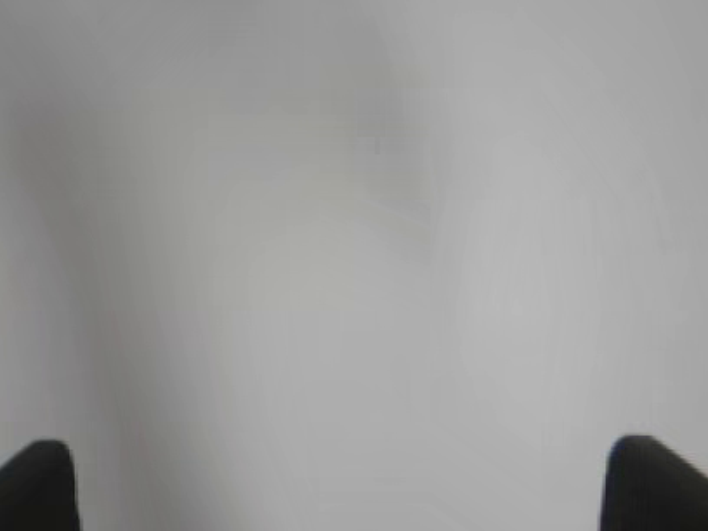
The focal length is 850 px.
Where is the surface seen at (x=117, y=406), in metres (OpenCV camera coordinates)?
(-0.090, 0.054, 0.324)

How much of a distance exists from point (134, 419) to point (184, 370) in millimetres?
28

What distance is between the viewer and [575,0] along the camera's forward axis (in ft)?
0.954

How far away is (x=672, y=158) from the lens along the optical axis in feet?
0.992

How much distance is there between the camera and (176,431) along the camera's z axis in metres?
0.326

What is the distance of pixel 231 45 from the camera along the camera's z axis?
0.295 meters

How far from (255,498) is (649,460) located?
0.798 feet

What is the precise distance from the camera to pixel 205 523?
1.095ft

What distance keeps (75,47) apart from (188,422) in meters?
0.144

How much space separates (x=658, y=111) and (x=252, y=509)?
0.685 ft

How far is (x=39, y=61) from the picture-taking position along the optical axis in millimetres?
296

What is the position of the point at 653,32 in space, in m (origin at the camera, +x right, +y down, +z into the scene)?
(0.101, -0.079, 0.293)

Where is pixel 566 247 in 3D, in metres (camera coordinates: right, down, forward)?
(0.076, -0.007, 0.309)

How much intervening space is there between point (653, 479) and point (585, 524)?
245 millimetres

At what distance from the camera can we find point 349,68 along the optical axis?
0.971 ft

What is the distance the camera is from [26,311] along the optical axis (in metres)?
0.316

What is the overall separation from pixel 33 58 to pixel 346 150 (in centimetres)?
11.4

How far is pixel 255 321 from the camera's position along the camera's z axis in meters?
0.316
